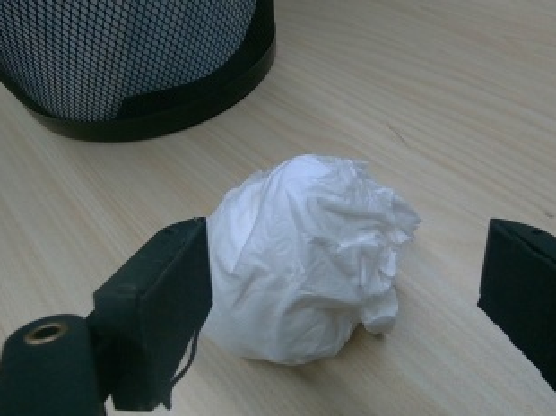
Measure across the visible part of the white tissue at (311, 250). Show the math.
Physical size ~ 7.1 cm
Edges: (307, 360), (316, 156)
Size in the image = sqrt((316 - 307)**2 + (360 - 156)**2) = 204 px
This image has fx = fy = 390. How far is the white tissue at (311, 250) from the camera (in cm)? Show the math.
Distance from the camera = focal length * physical size / size in the image = 390 * 7.1 / 204 = 13.6 cm
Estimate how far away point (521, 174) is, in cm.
20.8
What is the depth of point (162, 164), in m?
0.23
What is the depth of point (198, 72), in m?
0.24
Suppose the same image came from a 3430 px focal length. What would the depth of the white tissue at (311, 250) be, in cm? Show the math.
Distance from the camera = focal length * physical size / size in the image = 3430 * 7.1 / 204 = 119.4 cm
